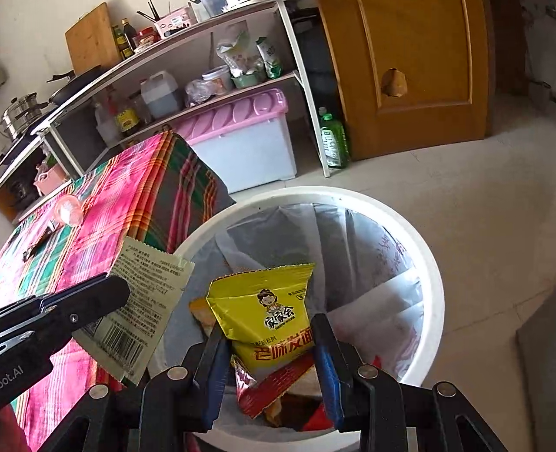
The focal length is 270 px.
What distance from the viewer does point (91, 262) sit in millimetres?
223

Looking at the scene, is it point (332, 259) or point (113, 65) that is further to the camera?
point (113, 65)

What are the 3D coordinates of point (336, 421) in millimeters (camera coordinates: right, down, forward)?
(17, 55, 60)

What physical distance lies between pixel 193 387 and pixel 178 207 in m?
0.320

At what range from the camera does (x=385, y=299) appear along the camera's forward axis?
0.734 ft

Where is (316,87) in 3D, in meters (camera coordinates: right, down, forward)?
(0.158, -0.567, 0.980)

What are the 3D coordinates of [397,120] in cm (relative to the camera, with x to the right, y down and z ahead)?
(49.6, -45.0, 98.0)

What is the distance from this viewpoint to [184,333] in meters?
0.227

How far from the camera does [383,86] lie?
34.82 inches

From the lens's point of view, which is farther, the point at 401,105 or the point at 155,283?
the point at 401,105

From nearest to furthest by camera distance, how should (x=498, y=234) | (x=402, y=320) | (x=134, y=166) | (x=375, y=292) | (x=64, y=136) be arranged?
1. (x=402, y=320)
2. (x=375, y=292)
3. (x=134, y=166)
4. (x=498, y=234)
5. (x=64, y=136)

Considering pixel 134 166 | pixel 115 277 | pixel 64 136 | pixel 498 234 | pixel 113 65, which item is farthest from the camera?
pixel 113 65

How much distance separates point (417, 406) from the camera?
0.192ft

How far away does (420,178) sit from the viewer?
94.0 centimetres

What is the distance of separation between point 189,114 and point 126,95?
365mm

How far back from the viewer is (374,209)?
0.756ft

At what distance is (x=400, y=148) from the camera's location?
1067mm

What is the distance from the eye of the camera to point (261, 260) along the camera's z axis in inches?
12.24

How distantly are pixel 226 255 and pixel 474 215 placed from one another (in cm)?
87.4

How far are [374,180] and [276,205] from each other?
32.30 inches

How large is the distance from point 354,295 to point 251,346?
23.8 cm

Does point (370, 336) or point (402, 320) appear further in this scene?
point (370, 336)

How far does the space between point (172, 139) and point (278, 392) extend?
461mm
